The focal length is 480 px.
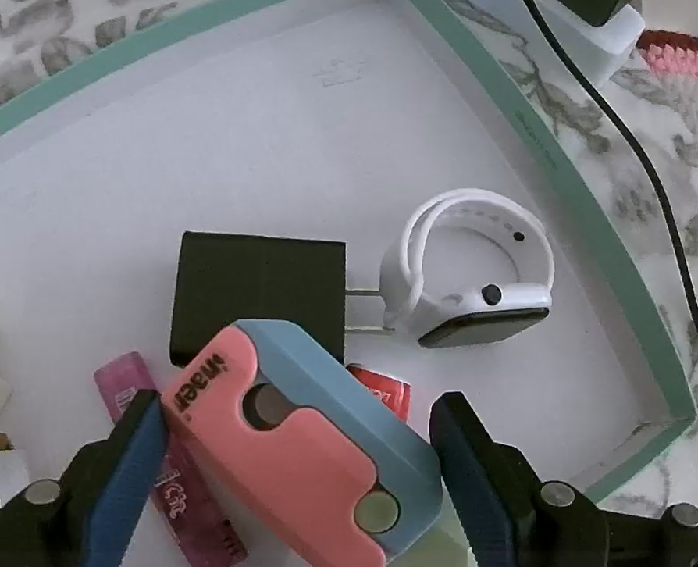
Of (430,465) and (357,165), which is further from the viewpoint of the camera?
(357,165)

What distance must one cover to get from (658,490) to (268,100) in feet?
0.75

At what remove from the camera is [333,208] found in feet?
0.59

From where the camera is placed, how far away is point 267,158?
185 mm

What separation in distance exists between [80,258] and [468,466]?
162mm

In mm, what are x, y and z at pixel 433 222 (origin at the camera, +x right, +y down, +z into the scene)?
(26, -19, 145)

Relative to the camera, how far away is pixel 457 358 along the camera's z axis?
16.3 centimetres

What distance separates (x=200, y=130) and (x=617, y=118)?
180 millimetres

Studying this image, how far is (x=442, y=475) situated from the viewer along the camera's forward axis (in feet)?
0.36

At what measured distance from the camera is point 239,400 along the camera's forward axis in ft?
0.36

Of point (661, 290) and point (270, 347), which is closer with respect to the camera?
point (270, 347)

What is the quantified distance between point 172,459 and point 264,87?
0.15 metres

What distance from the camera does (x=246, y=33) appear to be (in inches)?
7.85

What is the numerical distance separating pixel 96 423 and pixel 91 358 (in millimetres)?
25

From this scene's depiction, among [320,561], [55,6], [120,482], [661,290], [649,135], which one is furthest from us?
[55,6]

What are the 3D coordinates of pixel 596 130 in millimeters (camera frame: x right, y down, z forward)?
(117, -69, 194)

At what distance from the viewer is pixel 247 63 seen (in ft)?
0.65

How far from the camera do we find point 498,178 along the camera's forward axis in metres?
0.18

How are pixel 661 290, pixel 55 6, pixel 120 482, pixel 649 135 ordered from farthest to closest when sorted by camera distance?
pixel 55 6 → pixel 649 135 → pixel 661 290 → pixel 120 482

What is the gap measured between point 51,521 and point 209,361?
56mm

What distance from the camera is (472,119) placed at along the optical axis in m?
0.19

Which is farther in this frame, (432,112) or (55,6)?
(55,6)

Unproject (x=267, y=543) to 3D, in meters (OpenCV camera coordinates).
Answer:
(-0.025, 0.088, 0.144)
